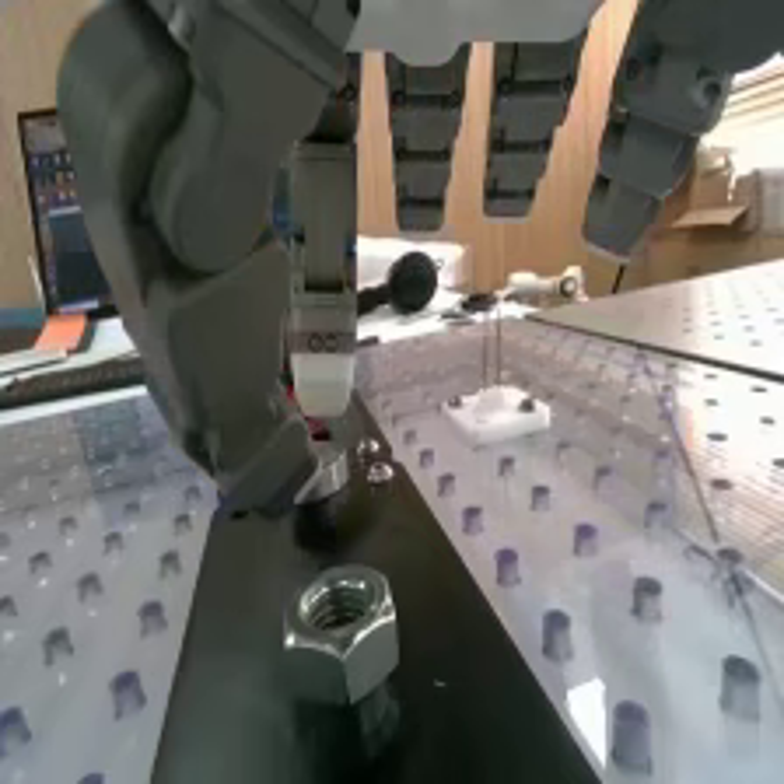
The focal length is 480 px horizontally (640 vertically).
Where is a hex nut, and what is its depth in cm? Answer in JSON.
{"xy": [341, 631], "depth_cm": 7.6}
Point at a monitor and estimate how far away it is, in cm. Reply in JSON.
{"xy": [71, 278], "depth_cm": 95.7}
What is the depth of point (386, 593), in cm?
8.4
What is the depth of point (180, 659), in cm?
10.4
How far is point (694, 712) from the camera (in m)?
0.086
